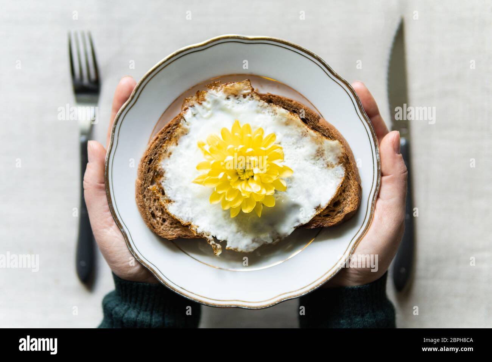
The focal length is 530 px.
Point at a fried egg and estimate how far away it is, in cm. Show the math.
Pixel: (296, 156)
Endpoints: (163, 157), (340, 181)
Span in the image = sqrt((340 - 163)^2 + (181 - 157)^2) = 179 px
Physical span ≈ 12.3 cm
Distance from the camera = focal length * physical span / span in the image = 530 * 12.3 / 179 = 36.4 cm
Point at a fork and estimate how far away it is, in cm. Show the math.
Pixel: (86, 121)
Endpoints: (84, 33), (86, 283)
Span in the image = sqrt((86 - 84)^2 + (283 - 33)^2) = 250 px
Physical span ≈ 20.2 cm
Distance from the camera = focal length * physical span / span in the image = 530 * 20.2 / 250 = 42.8 cm
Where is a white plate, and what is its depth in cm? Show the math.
Pixel: (269, 261)
Endpoints: (235, 35), (241, 306)
Span in the image = sqrt((241 - 235)^2 + (306 - 35)^2) = 271 px
Physical span ≈ 19.1 cm
Distance from the camera = focal length * physical span / span in the image = 530 * 19.1 / 271 = 37.4 cm
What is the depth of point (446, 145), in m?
0.434
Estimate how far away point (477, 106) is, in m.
0.434
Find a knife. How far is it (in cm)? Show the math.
Pixel: (403, 127)
Endpoints: (401, 21), (403, 288)
Span in the image = sqrt((403 - 401)^2 + (288 - 21)^2) = 267 px
Physical span ≈ 21.7 cm
Distance from the camera = focal length * physical span / span in the image = 530 * 21.7 / 267 = 43.1 cm
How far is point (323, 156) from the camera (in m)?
0.365
